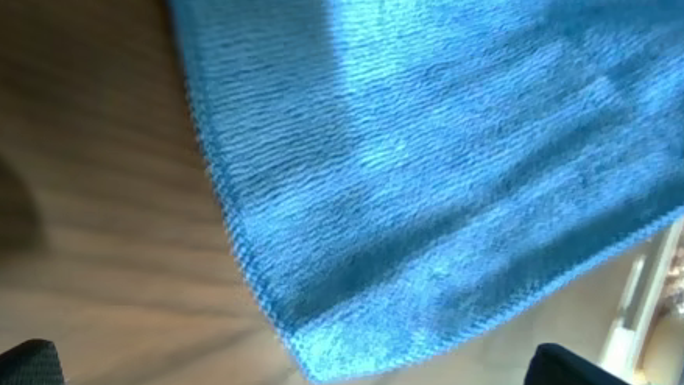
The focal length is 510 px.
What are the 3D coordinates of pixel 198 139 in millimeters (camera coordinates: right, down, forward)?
(-40, -15, 137)

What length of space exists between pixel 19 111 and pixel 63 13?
0.023m

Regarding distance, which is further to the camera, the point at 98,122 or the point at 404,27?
the point at 404,27

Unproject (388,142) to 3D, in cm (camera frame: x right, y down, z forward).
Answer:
(1.6, -1.7, 17.9)

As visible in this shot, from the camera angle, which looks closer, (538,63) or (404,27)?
(404,27)

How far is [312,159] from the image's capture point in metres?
0.162

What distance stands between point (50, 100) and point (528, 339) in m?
0.470

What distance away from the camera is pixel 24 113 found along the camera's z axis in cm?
10.0

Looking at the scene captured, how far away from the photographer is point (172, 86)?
126 millimetres

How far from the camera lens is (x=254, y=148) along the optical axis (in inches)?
5.82

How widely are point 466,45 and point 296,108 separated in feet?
0.245

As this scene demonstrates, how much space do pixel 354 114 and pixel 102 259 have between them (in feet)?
0.296

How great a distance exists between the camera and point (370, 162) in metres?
0.176

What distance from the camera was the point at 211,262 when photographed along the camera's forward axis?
0.154m

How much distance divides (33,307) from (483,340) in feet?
1.096

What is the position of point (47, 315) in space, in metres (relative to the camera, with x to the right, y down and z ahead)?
(-0.072, 0.030, 0.116)

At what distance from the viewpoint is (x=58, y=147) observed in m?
0.108

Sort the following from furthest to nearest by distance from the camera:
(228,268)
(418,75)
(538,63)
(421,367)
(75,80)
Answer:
(421,367) > (538,63) > (418,75) > (228,268) > (75,80)

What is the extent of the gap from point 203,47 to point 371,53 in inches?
2.38

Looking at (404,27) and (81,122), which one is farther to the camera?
(404,27)

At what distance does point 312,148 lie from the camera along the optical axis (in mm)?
161

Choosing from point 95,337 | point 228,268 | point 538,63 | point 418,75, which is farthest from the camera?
point 538,63

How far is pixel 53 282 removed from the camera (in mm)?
115
